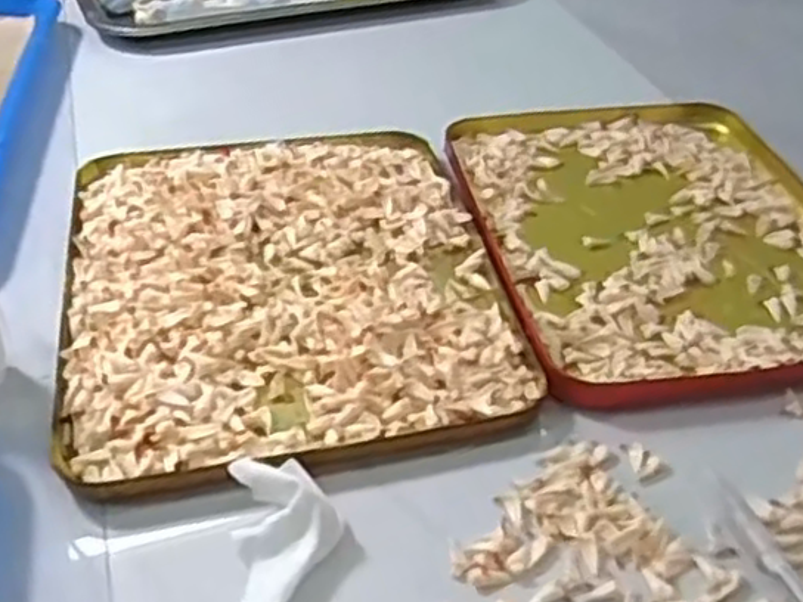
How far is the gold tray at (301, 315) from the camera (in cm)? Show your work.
Endpoints: (54, 377), (544, 377)
True span ≈ 24.1 cm
Span in pixels = 544 - 54 = 490 px
Focal length ≈ 940 px
Depth = focal length × true span / span in pixels = 940 × 24.1 / 490 = 46.2 cm
